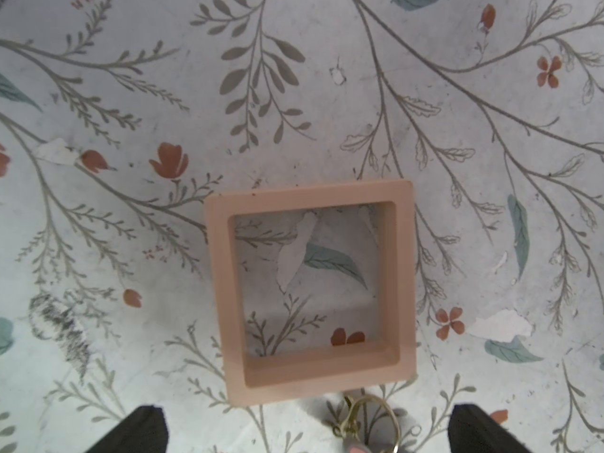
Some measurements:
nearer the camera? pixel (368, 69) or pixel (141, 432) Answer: Pixel (141, 432)
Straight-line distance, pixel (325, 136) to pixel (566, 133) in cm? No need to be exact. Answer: Approx. 10 centimeters
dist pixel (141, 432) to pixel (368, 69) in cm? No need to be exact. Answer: Approx. 13 centimeters
